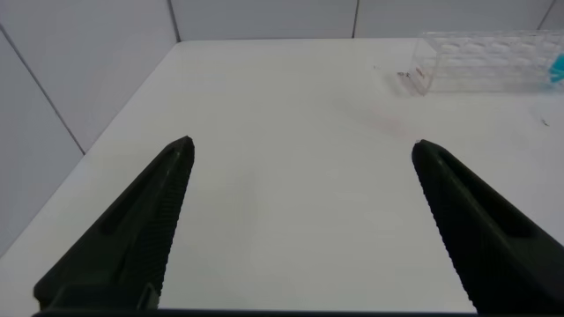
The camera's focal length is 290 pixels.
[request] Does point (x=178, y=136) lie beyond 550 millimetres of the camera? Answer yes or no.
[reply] no
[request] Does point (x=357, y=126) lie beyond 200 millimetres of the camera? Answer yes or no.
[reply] yes
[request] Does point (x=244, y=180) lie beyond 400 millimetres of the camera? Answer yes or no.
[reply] no
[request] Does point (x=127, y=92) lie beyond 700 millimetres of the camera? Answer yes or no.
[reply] no
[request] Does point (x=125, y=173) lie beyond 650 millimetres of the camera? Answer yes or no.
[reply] no
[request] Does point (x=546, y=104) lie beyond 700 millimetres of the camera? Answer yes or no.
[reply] no
